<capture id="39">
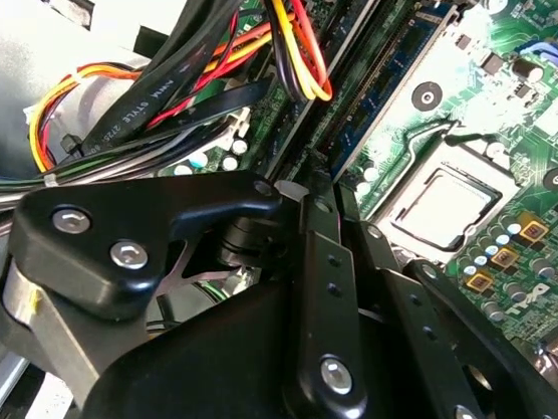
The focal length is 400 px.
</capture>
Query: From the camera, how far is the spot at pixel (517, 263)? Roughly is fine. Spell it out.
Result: Twenty centimetres
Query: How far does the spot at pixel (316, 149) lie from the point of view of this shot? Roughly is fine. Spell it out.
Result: Sixteen centimetres
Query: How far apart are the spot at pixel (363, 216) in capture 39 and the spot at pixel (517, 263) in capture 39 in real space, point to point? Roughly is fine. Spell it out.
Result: Nine centimetres
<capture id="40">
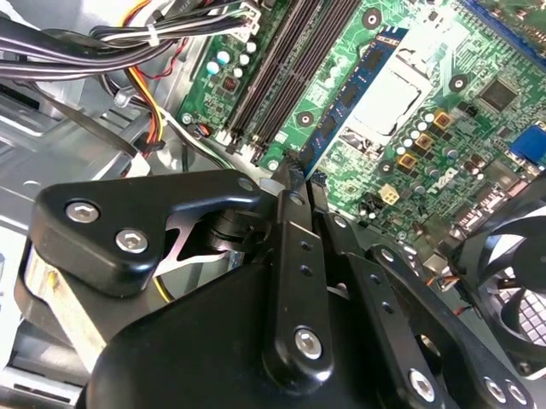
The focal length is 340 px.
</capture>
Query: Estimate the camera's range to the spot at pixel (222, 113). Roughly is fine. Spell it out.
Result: Twenty-four centimetres
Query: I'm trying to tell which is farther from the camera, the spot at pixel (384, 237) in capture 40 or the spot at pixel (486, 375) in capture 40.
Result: The spot at pixel (384, 237) in capture 40
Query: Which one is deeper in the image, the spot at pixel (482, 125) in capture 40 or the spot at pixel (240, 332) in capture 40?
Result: The spot at pixel (482, 125) in capture 40
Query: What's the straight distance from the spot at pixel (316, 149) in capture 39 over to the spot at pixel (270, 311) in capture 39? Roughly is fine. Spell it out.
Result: Ten centimetres
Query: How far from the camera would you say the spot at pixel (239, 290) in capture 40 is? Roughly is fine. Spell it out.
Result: Eight centimetres
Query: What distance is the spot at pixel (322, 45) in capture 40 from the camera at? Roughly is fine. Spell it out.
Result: Twenty-one centimetres
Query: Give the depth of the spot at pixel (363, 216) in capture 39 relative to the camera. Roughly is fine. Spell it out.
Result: Eighteen centimetres
